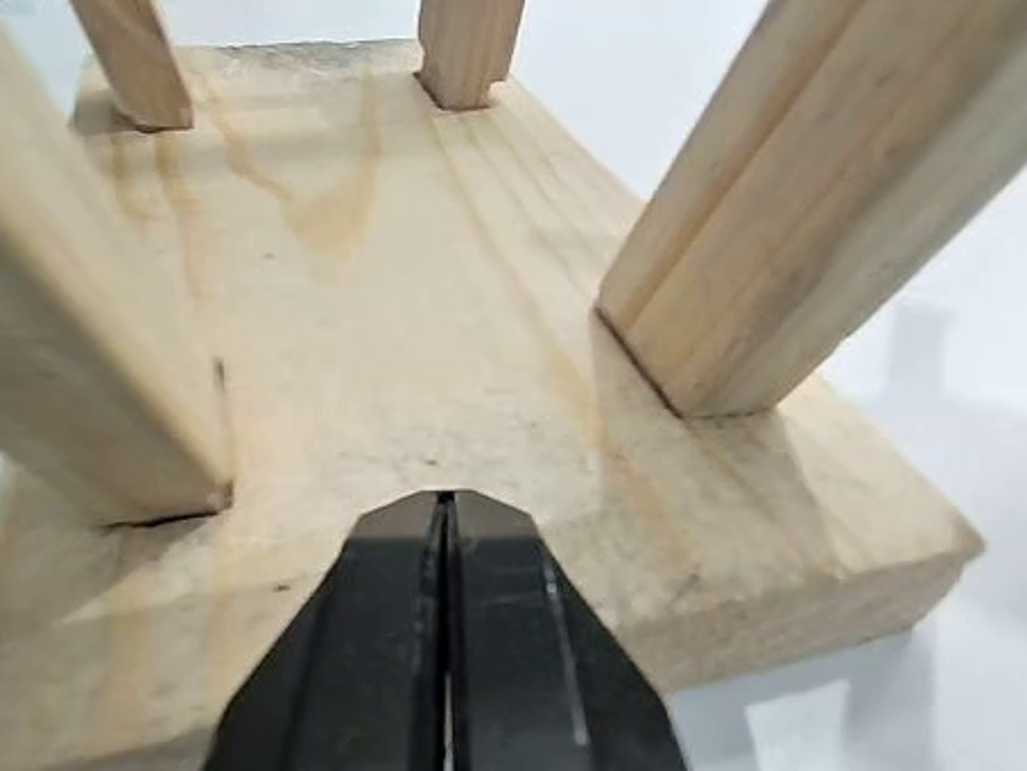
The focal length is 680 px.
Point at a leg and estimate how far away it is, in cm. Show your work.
Pixel: (838, 143)
Edge pixels: (771, 4), (976, 209)
Span in the image = √((976 − 771)² + (209 − 4)²) = 290 px
True span ≈ 4.2 cm
Depth = focal length × true span / span in the image = 680 × 4.2 / 290 = 9.8 cm
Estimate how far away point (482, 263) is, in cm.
15.6
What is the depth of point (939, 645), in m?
0.125
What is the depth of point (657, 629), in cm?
9.8
